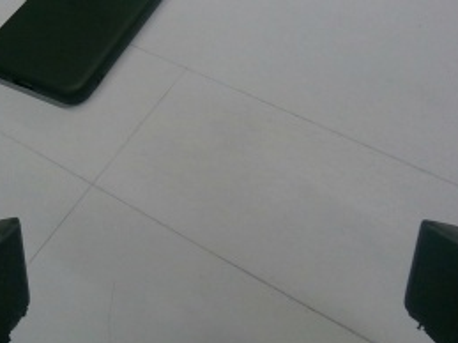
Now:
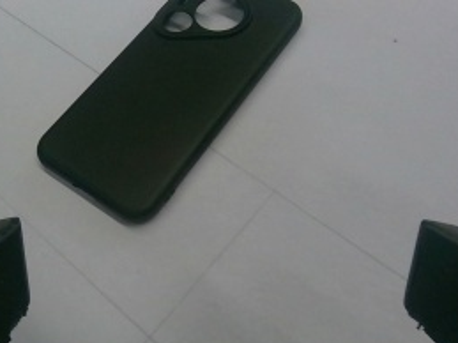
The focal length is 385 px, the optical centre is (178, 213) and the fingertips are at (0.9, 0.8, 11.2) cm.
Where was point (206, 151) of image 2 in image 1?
[127, 46]
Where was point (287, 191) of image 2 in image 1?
[196, 67]
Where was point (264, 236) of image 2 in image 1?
[181, 100]
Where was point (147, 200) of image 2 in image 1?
[79, 81]
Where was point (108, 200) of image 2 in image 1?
[46, 86]
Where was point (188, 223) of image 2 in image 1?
[116, 99]
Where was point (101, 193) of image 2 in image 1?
[39, 82]
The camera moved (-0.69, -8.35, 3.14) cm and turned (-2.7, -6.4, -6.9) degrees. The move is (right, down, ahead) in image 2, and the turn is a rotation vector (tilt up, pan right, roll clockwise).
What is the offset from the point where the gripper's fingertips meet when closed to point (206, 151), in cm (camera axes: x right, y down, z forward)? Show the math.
Same point in image 1: (127, 46)
Lens distortion: small
With the camera's turn undone = (127, 46) rotated by (2.7, 6.4, 6.9) degrees = (191, 23)
Shift in y = 23 - 151 = -128 px
Pixels from centre = 23 - 213 = -190 px
Depth = (focal length × move down - pixels from centre × move ahead) / shift = (385 × (-8.35) - (-190) × 3.14) / (-128) = (-3214.75 - (-596.6)) / (-128) = -2618.15 / (-128) = 20.5 cm
Right of the camera = (x - centre x) × depth / focal length = (206 - 178) × 20.5 / 385 = 1.5 cm
Down from the camera = (y - centre y) × depth / focal length = (151 - 213) × 20.5 / 385 = -3.3 cm
From the fingertips = (right, down, depth) - fingertips = (1.5, -3.3, 20.5) - (0.9, 0.8, 11.2) = (0.6, -4.1, 9.3) cm
Between the fingers? no
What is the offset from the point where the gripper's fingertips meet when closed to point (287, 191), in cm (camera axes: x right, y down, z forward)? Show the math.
Same point in image 1: (196, 67)
Lens distortion: small
With the camera's turn undone = (196, 67) rotated by (2.7, 6.4, 6.9) degrees = (259, 50)
Shift in y = 50 - 191 = -141 px
Pixels from centre = 50 - 213 = -163 px
Depth = (focal length × move down - pixels from centre × move ahead) / shift = (385 × (-8.35) - (-163) × 3.14) / (-141) = (-3214.75 - (-511.82)) / (-141) = -2702.93 / (-141) = 19.2 cm
Right of the camera = (x - centre x) × depth / focal length = (287 - 178) × 19.2 / 385 = 5.4 cm
Down from the camera = (y - centre y) × depth / focal length = (191 - 213) × 19.2 / 385 = -1.1 cm
From the fingertips = (right, down, depth) - fingertips = (5.4, -1.1, 19.2) - (0.9, 0.8, 11.2) = (4.5, -1.9, 8.0) cm
Between the fingers? no
